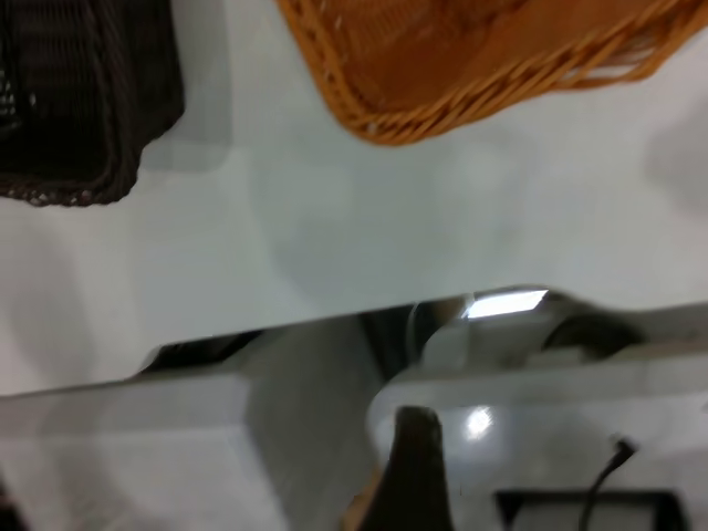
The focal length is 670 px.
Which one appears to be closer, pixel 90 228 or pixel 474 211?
pixel 474 211

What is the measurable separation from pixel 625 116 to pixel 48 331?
19.53 inches

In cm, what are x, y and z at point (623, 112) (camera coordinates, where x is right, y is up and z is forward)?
(11.9, 6.9, 29.4)

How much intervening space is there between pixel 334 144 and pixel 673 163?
0.170 meters

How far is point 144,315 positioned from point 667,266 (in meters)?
0.367

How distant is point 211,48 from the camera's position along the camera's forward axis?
39.4cm

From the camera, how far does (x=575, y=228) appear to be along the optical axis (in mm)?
321

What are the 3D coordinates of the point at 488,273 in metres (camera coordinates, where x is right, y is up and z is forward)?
(0.074, -0.001, 0.353)

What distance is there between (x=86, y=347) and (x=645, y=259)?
446 mm

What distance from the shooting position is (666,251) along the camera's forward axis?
11.99 inches

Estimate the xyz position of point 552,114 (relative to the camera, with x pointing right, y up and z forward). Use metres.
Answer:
(0.093, 0.072, 0.309)

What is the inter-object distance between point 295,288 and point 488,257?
13.2 cm

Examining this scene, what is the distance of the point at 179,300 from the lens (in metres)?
0.488

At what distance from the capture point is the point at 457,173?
0.342m

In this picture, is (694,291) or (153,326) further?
(153,326)

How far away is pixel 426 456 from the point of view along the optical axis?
105 mm

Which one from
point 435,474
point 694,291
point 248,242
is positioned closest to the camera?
point 435,474

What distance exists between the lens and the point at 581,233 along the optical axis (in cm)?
32.1

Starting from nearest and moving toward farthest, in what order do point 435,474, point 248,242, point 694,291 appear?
point 435,474
point 694,291
point 248,242

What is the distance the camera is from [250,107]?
39.5 cm

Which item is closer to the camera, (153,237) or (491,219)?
(491,219)

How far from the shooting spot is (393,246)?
377 mm

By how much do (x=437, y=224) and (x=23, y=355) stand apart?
1.471 ft
